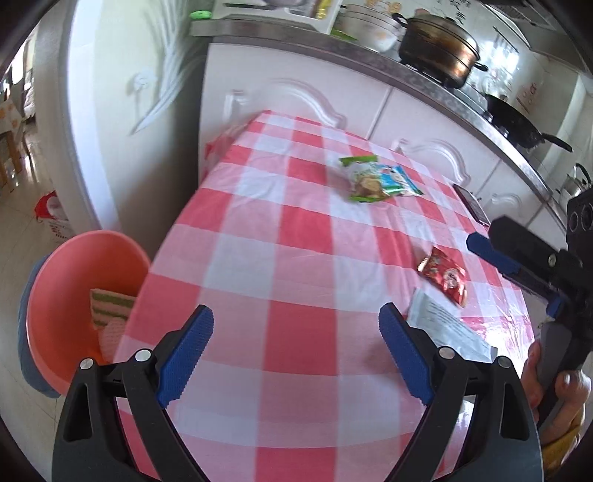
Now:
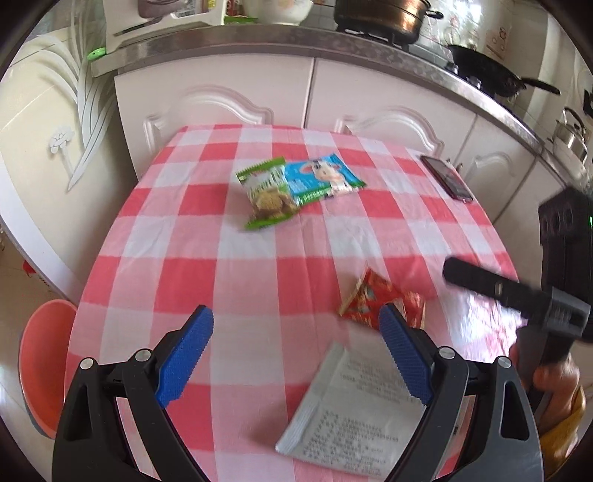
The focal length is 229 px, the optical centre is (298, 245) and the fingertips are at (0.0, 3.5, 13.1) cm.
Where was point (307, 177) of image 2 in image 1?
[386, 176]
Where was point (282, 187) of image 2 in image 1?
[379, 177]
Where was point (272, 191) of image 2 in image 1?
[373, 178]
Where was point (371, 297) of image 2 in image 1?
[439, 263]
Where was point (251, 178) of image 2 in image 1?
[355, 164]
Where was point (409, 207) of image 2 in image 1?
[448, 217]
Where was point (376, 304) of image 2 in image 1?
[441, 269]
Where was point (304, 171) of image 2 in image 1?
[383, 172]
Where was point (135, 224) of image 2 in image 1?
[245, 172]
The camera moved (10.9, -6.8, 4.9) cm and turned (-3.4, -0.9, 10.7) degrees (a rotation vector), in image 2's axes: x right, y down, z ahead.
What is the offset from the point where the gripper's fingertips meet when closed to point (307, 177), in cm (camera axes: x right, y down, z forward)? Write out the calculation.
Same point in image 1: (386, 176)
Lens distortion: too large to triangulate
Depth by eye ≈ 27.0 cm
Right of the camera ≈ 1.1 cm
Down from the camera ≈ -8.3 cm
From the fingertips = (right, down, depth) - fingertips = (1.1, -8.3, 27.0) - (0.0, 3.5, 13.1) = (1.1, -11.8, 13.9) cm
Between the fingers? no
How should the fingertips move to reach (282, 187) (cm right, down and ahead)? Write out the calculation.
Same point in image 1: (379, 177)
Lens distortion: too large to triangulate
Depth by eye ≈ 22.6 cm
Right of the camera = (x - centre x) * depth / focal length = (282 - 298) * 22.6 / 229 = -1.6 cm
Down from the camera = (y - centre y) * depth / focal length = (187 - 245) * 22.6 / 229 = -5.7 cm
From the fingertips = (right, down, depth) - fingertips = (-1.6, -5.7, 22.6) - (0.0, 3.5, 13.1) = (-1.6, -9.2, 9.5) cm
Between the fingers? no
